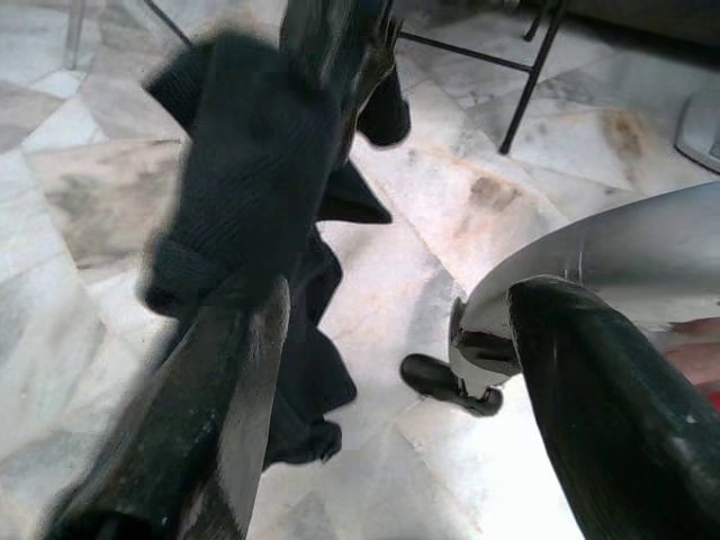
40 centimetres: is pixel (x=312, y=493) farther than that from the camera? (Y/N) Y
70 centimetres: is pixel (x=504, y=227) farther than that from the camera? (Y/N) Y
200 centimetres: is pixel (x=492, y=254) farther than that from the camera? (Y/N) N
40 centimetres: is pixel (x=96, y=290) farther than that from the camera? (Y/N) Y
